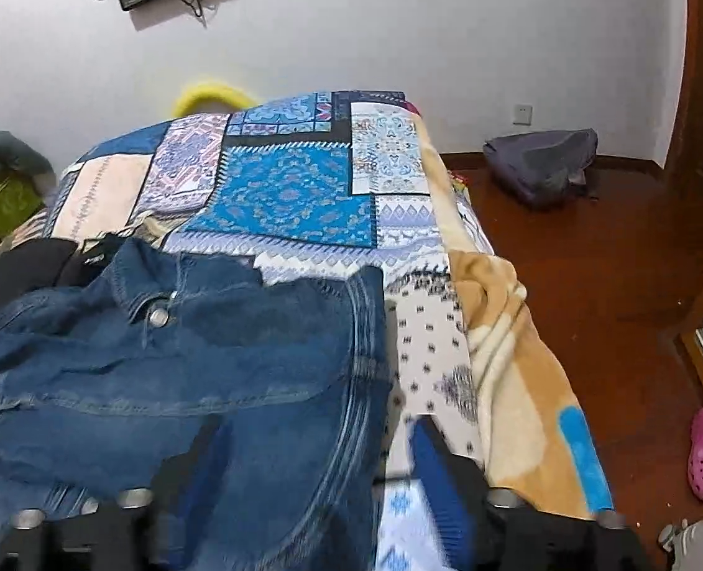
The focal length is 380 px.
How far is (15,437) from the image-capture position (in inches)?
10.22

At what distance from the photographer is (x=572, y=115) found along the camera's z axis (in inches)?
55.11

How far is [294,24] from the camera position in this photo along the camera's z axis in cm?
113.5

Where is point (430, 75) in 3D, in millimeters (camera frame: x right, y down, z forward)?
(318, -820, 1311)

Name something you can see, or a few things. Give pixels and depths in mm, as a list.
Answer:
- grey bag (546,167): 1227 mm
- orange blanket (521,366): 301 mm

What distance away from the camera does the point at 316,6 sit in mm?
1091

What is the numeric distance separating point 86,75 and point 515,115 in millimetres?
1775

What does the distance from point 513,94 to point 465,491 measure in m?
1.67

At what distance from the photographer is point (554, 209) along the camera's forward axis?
1.33 meters

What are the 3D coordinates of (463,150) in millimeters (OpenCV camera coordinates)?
(491, -595, 1552)

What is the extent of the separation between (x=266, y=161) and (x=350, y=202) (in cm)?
18.3

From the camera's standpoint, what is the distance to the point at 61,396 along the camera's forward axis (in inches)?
11.61

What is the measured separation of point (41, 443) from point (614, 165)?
2229 mm

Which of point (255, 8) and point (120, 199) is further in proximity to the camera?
point (255, 8)

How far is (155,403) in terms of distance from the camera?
0.942ft

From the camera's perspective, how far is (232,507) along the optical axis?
0.18 meters

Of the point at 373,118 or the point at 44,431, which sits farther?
the point at 373,118

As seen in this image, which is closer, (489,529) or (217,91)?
(489,529)
